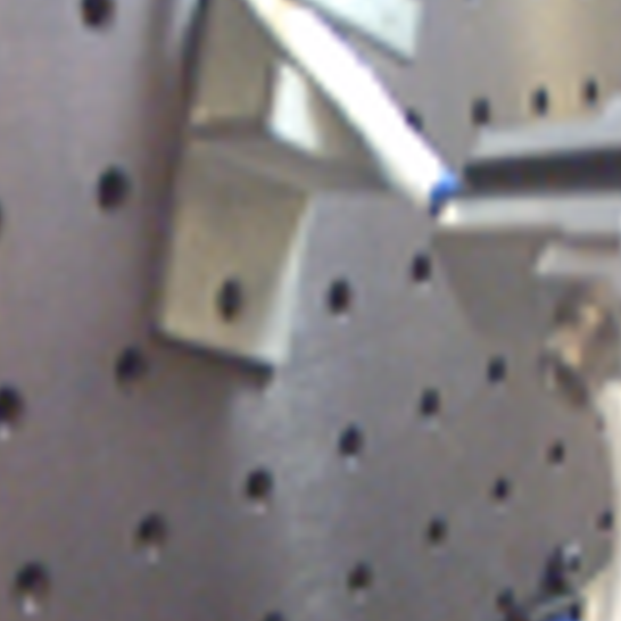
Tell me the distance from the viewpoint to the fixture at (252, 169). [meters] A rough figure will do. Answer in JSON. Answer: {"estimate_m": 0.16}
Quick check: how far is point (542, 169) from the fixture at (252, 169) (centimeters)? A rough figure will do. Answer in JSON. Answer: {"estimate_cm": 6}
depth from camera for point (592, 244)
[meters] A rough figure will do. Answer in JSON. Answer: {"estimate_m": 0.11}
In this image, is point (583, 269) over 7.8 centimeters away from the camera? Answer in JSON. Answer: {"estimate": true}
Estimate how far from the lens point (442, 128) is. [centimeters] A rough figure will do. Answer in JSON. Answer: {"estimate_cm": 20}
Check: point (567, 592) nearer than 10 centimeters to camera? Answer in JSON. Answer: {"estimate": false}
